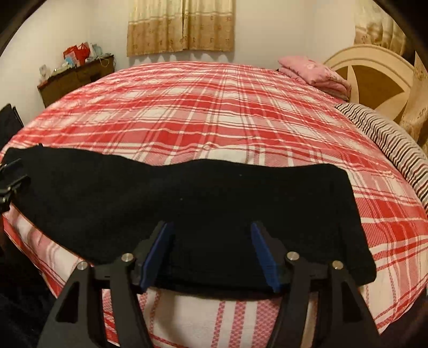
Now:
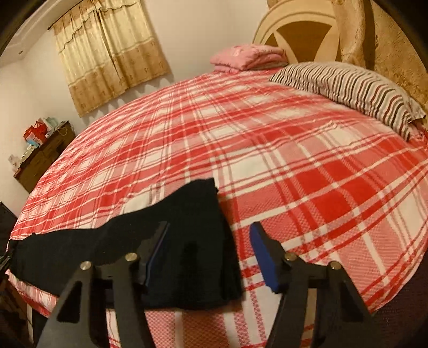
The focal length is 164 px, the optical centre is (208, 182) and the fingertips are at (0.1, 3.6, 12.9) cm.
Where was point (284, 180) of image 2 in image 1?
[370, 200]
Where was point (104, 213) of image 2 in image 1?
[163, 151]
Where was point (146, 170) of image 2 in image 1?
[225, 127]
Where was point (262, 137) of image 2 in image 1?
[347, 156]
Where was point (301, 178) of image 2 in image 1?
[379, 204]
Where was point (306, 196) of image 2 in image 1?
[383, 218]
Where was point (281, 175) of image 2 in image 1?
[366, 194]
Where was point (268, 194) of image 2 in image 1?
[362, 205]
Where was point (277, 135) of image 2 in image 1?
[356, 160]
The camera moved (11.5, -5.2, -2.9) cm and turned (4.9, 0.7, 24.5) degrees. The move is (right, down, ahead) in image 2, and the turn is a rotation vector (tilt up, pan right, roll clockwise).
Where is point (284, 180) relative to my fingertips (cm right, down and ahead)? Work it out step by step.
In image 1: (370, 200)
Lens distortion: too large to triangulate
Depth by eye ~ 16.2 cm
Right of the camera ~ 8.1 cm
Down from the camera ~ -0.2 cm
From the fingertips = (right, down, depth) - fingertips = (8.1, -0.2, 16.2) - (0.1, 3.6, 12.9) = (8.0, -3.8, 3.3) cm
Between the fingers? no
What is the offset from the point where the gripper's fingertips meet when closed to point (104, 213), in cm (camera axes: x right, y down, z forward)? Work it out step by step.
In image 1: (163, 151)
Lens distortion: too large to triangulate
Depth by eye ~ 25.6 cm
Right of the camera ~ -19.3 cm
Down from the camera ~ 5.7 cm
From the fingertips = (right, down, depth) - fingertips = (-19.3, 5.7, 25.6) - (0.1, 3.6, 12.9) = (-19.4, 2.1, 12.7) cm
Between the fingers? no
